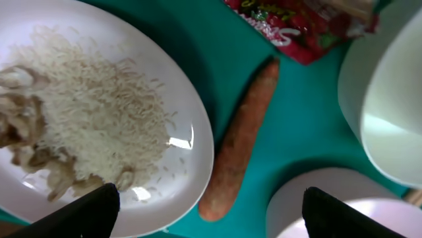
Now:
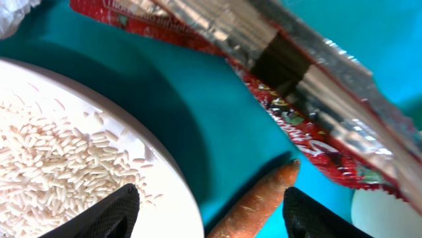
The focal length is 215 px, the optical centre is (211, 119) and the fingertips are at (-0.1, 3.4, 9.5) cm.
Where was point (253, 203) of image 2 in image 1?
[248, 100]
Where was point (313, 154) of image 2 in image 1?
[285, 45]
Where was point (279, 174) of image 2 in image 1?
[265, 72]
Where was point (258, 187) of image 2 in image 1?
[251, 88]
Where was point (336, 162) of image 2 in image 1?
[303, 44]
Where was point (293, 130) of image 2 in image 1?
[264, 26]
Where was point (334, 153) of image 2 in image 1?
[298, 35]
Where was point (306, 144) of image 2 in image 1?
[278, 36]
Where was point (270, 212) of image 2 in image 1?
[262, 105]
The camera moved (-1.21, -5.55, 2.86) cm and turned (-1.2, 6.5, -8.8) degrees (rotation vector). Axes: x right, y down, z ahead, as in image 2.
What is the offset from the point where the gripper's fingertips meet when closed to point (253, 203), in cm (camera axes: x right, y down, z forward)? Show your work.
Same point in image 1: (248, 100)
Lens distortion: small
Corrected for the turn = (248, 100) rotated by (1.2, -6.5, 8.8) degrees = (226, 100)
Shift in y = 100 - 203 = -103 px
Pixels from centre = 100 - 119 = -19 px
Depth = (focal length × move down - pixels from centre × move ahead) / shift = (215 × (-5.55) - (-19) × 2.86) / (-103) = (-1193.25 - (-54.34)) / (-103) = -1138.91 / (-103) = 11.1 cm
Right of the camera = (x - centre x) × depth / focal length = (253 - 211) × 11.1 / 215 = 2.2 cm
Down from the camera = (y - centre y) × depth / focal length = (203 - 119) × 11.1 / 215 = 4.3 cm
Offset = (right, down, depth) - fingertips = (2.2, 4.3, 11.1) - (-0.1, 3.4, 9.5) = (2.3, 0.9, 1.6) cm
Between the fingers? maybe
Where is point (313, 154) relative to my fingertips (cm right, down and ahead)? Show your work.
Same point in image 1: (285, 45)
Lens distortion: small
Corrected for the turn = (285, 45) rotated by (1.2, -6.5, 8.8) degrees = (269, 53)
Shift in y = 53 - 154 = -101 px
Pixels from centre = 53 - 119 = -66 px
Depth = (focal length × move down - pixels from centre × move ahead) / shift = (215 × (-5.55) - (-66) × 2.86) / (-101) = (-1193.25 - (-188.76)) / (-101) = -1004.49 / (-101) = 9.9 cm
Right of the camera = (x - centre x) × depth / focal length = (313 - 211) × 9.9 / 215 = 4.7 cm
Down from the camera = (y - centre y) × depth / focal length = (154 - 119) × 9.9 / 215 = 1.6 cm
Offset = (right, down, depth) - fingertips = (4.7, 1.6, 9.9) - (-0.1, 3.4, 9.5) = (4.8, -1.8, 0.4) cm
Between the fingers? maybe
